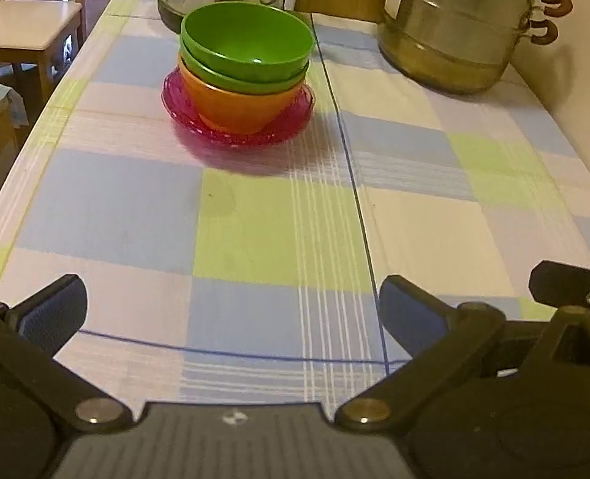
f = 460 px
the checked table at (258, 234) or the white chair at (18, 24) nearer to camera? The checked table is closest.
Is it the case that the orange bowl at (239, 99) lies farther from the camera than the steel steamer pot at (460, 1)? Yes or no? no
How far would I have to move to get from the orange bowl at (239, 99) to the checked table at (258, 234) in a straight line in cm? They're about 14.1 cm apart.
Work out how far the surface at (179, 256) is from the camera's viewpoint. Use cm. The surface at (179, 256) sits about 41.6 cm away.
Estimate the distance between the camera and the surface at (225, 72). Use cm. Estimated at 43.4 cm.
